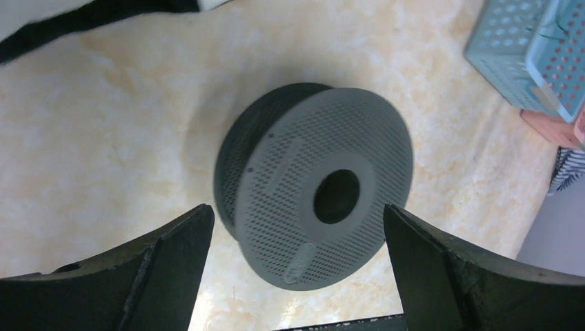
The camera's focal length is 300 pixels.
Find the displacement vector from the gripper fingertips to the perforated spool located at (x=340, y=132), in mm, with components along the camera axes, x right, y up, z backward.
(37, 47, -106)

